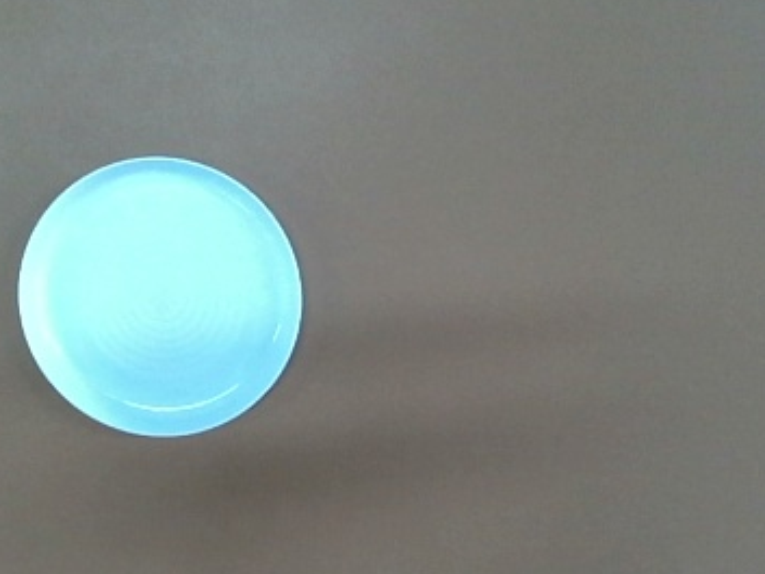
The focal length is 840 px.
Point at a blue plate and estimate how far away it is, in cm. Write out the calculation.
Pixel: (159, 284)
Edge pixels: (20, 297), (300, 297)
Span in pixels = 300 − 20 = 280 px
Physical span ≈ 18.2 cm
Distance from the camera = focal length × physical span ÷ span in pixels = 840 × 18.2 ÷ 280 = 54.6 cm
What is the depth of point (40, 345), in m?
0.555
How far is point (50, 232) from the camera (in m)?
0.540
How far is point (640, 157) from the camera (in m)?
0.551
